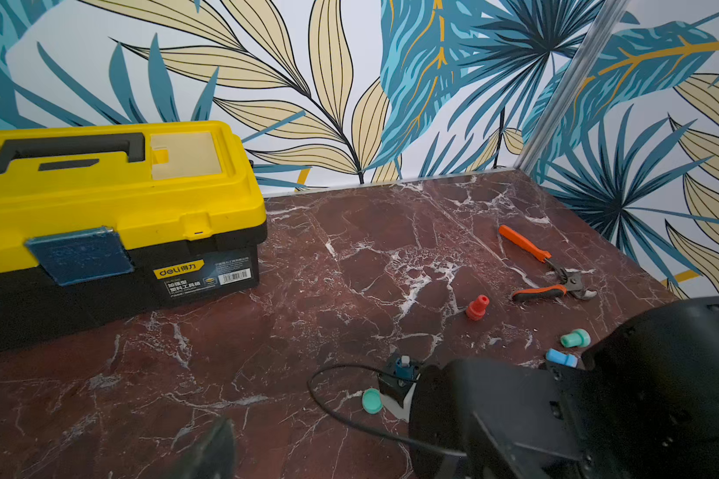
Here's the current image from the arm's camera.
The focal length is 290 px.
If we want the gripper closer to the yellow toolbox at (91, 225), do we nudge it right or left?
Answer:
Left.
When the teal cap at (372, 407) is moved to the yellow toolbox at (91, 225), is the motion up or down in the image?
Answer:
Up.
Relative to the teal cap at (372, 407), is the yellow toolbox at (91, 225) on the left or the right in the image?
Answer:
Left.
